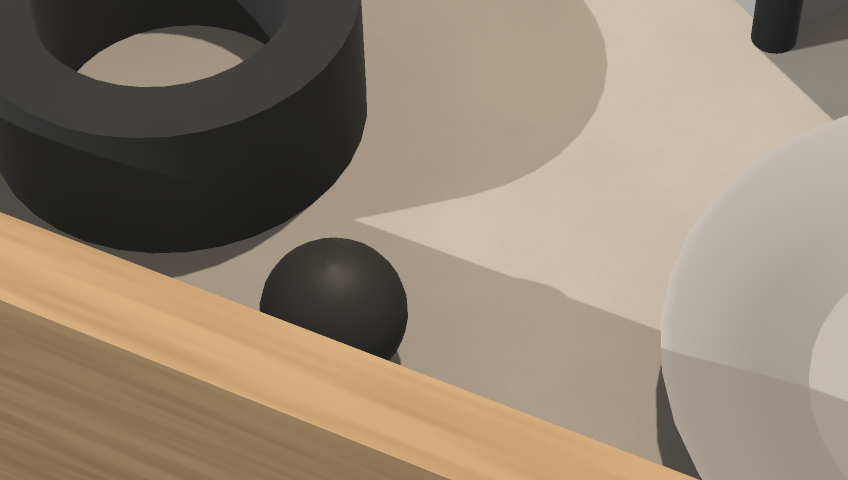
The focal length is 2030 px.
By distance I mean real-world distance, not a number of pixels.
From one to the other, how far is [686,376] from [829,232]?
7.4 cm

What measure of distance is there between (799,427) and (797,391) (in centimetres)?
1.2

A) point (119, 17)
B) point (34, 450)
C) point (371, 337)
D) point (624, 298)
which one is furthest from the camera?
point (119, 17)

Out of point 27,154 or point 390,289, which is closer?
point 390,289

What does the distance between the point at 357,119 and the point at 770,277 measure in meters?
0.13

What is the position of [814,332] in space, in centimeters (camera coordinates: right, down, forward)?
(10.7, 2.5, 55.7)

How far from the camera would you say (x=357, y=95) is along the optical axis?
0.60 meters

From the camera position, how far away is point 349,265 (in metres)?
0.53

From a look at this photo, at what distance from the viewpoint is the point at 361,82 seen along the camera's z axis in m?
0.60

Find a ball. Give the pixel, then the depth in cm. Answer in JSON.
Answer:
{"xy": [340, 294], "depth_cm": 52.6}

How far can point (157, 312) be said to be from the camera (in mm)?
410

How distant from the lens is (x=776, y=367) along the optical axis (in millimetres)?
546

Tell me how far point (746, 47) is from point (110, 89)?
0.20 m

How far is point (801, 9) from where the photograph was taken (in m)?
0.63

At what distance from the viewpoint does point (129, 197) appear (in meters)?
0.57

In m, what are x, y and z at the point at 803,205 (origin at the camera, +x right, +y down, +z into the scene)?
(0.107, -0.010, 0.574)

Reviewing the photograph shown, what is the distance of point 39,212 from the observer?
59.4 cm

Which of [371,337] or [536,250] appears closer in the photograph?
[371,337]
